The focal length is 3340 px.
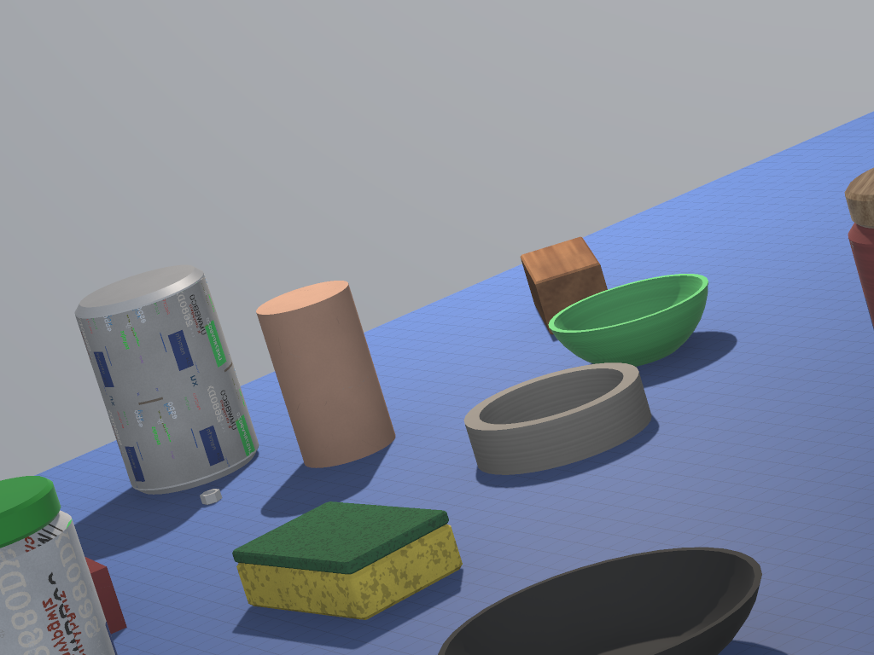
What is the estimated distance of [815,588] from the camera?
1365mm

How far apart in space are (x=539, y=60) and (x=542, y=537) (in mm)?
2687

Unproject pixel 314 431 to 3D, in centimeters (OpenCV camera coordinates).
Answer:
(-6.5, 5.6, 177.3)

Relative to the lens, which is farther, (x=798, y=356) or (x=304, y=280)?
(x=304, y=280)

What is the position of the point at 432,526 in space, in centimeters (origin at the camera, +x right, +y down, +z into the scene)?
(-0.2, 9.1, 152.0)

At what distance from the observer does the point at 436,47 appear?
4.222m

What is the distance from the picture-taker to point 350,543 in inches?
59.83

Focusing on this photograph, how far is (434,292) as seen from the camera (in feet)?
14.180

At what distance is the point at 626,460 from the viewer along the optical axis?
162.3cm

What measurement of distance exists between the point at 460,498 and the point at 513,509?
0.169 feet

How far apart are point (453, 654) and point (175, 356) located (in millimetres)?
500

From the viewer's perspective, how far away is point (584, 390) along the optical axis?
172.1 cm

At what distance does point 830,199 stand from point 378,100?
7.415 feet

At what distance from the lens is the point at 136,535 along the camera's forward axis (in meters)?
1.757

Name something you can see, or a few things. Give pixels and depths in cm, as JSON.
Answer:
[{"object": "bowl", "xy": [633, 320], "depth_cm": 176.0}, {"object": "can", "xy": [167, 379], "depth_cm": 180.0}]

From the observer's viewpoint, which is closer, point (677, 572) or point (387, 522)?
point (677, 572)

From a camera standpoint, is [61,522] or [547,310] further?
[547,310]

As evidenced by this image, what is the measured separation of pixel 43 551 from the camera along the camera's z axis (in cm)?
147.7
